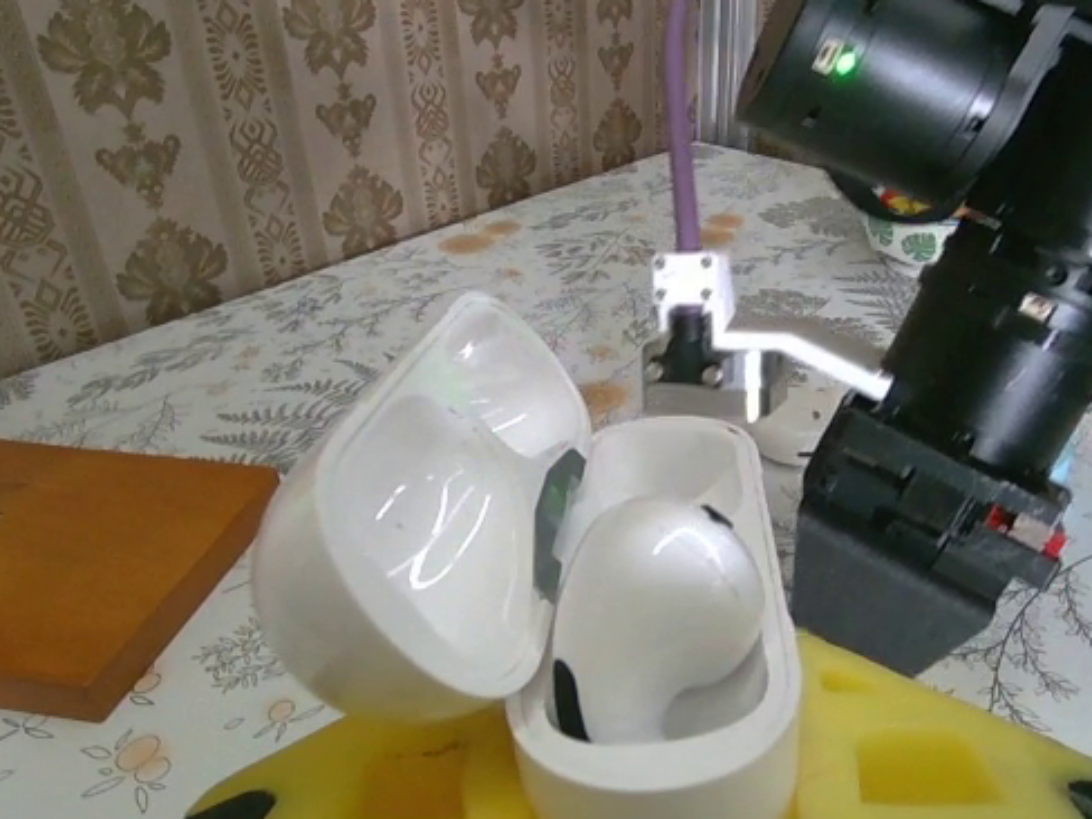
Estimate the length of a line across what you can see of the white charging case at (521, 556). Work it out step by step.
Actual size ~ 4.4 cm
Edges: (352, 410), (792, 790)
Apparent size = sqrt((792 - 352)**2 + (790 - 410)**2) = 581 px
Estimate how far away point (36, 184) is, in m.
0.477
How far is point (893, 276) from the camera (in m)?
0.607
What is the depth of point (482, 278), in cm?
60.1
